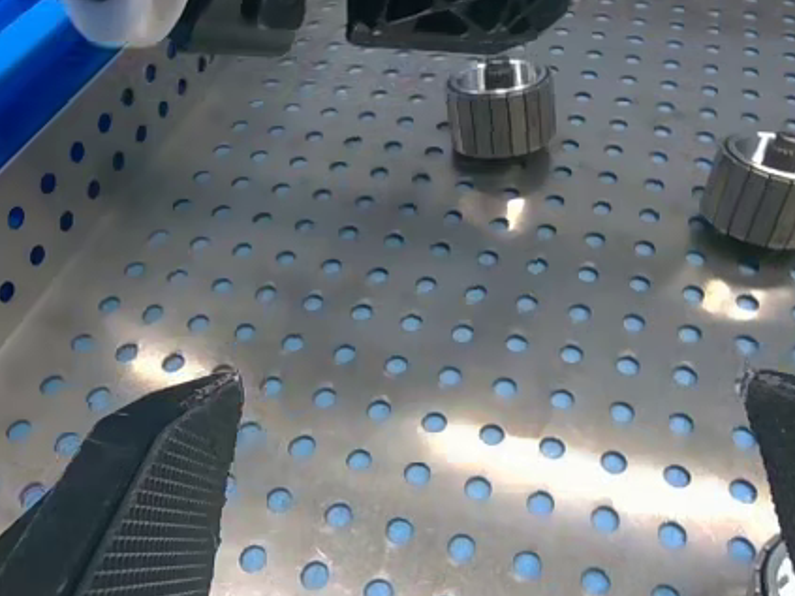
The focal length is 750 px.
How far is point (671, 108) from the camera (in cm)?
29.1
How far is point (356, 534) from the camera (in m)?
0.181
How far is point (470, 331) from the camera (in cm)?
22.2
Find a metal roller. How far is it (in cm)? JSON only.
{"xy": [775, 188], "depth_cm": 21.6}
